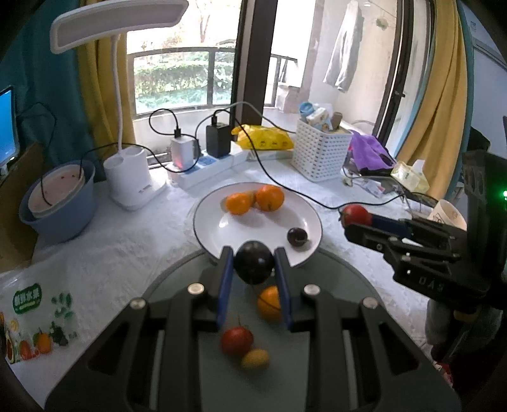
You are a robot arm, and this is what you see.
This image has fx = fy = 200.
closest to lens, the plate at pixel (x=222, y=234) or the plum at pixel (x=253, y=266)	the plum
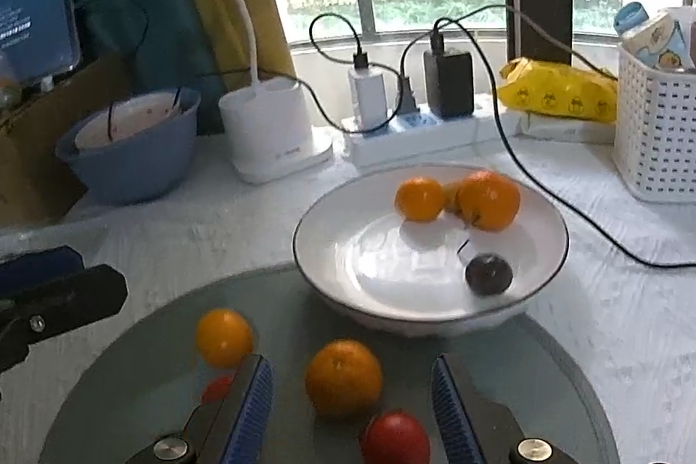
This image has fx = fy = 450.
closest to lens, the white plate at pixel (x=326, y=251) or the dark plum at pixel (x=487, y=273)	the dark plum
